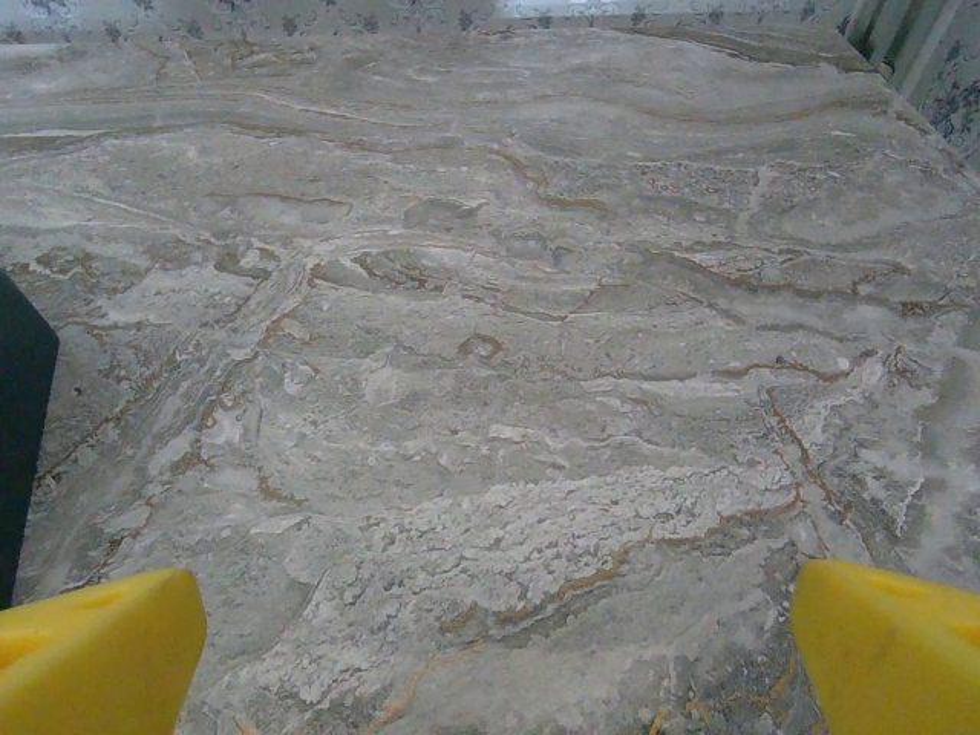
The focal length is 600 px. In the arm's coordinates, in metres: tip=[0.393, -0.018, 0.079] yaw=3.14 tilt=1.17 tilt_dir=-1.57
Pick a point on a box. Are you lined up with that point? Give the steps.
Box: pixel (23, 431)
Going straight down, the gripper lands at: (501, 695)
Error right in the image ≈ -0.143 m
Error up in the image ≈ 0.071 m
Image right, in the arm's axes = (cos(yaw), sin(yaw)) = (cos(3.14), sin(3.14)) = (-1.000, 0.002)
Image up, in the arm's axes = (-sin(yaw), cos(yaw)) = (-0.002, -1.000)
Move = error right × image right + error up × image up = -0.143 × (-1.000, 0.002) + 0.071 × (-0.002, -1.000) = (0.143, -0.071) m
Goal = tip + move = (0.393, -0.018) + (0.143, -0.071) = (0.536, -0.089) m
Distance to move = √(0.143² + (-0.071)²) = 0.160 m
Lined up (within 0.02 m)? 0.160 ≥ 0.02, so no
